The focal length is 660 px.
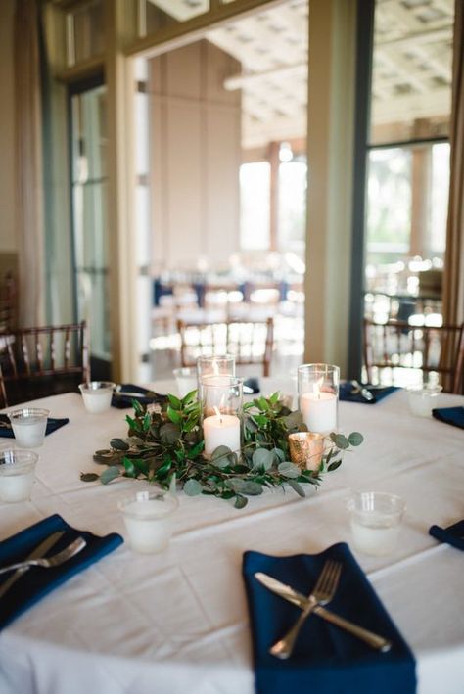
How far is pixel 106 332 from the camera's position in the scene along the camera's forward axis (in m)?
5.30

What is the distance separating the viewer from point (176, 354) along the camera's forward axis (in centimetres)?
685

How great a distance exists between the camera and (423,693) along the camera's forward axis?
0.84 meters

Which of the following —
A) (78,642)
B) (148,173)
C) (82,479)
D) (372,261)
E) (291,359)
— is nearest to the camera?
(78,642)

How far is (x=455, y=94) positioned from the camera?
118 inches

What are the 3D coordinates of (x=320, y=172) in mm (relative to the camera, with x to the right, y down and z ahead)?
(460, -904, 3438)

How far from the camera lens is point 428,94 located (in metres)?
3.27

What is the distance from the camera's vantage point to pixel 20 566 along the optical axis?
1.03 metres

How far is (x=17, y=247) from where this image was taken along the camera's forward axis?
5.84 m

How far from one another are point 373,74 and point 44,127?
3.24m

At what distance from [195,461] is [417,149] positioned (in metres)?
2.75

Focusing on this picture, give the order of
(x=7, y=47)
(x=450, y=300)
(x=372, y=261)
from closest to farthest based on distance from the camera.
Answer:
1. (x=450, y=300)
2. (x=372, y=261)
3. (x=7, y=47)

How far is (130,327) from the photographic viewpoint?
192 inches

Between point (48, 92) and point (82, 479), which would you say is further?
point (48, 92)

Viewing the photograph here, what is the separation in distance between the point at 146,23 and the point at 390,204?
88.7 inches

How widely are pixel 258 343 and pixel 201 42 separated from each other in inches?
182

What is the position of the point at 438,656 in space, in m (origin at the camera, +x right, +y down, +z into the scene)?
(0.26, 0.39, 0.85)

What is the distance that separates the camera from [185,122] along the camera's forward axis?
9172mm

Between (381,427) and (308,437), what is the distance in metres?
0.52

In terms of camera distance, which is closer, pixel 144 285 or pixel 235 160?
pixel 144 285

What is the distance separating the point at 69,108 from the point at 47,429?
4.42 metres

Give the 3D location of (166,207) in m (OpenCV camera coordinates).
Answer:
(-0.89, -1.92, 9.09)

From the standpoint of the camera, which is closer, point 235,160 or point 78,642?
point 78,642
